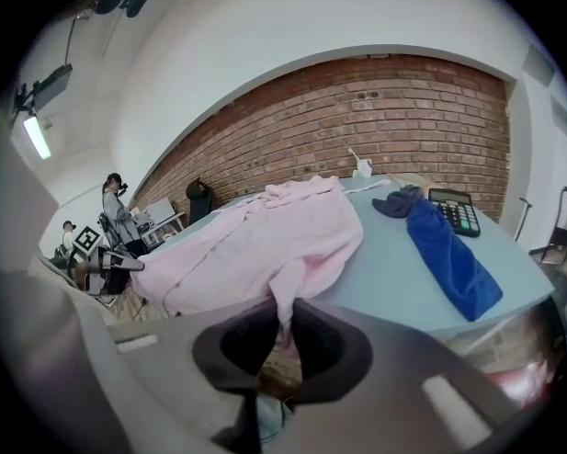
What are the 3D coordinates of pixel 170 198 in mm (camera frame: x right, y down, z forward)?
(-1540, -386, 1585)

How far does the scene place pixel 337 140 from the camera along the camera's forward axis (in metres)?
0.673

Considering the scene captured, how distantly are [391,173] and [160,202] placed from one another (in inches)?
90.63

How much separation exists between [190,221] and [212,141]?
2.519 feet

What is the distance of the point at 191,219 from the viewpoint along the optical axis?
1206 mm

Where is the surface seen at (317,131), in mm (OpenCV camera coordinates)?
(190, -543, 690)

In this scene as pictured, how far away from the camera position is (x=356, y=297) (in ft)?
0.482

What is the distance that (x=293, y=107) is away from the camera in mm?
661

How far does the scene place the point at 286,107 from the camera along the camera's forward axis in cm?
67.6

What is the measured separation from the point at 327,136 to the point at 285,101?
33.1cm

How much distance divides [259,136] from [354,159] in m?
0.611

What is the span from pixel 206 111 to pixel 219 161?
393 millimetres

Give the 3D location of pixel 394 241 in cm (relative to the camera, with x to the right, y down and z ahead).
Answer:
(19.8, 2.5, 20.6)

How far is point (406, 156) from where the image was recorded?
559 millimetres

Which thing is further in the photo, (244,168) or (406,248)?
(244,168)

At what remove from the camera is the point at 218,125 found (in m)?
0.870

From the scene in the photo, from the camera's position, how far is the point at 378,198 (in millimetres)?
380

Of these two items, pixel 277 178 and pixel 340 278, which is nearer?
pixel 340 278

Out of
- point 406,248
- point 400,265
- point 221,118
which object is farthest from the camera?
point 221,118

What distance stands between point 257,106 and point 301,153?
433mm

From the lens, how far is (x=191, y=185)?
106.9 cm

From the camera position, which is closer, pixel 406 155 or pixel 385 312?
pixel 385 312

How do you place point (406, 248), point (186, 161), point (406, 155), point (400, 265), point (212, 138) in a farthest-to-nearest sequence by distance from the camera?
point (186, 161), point (212, 138), point (406, 155), point (406, 248), point (400, 265)
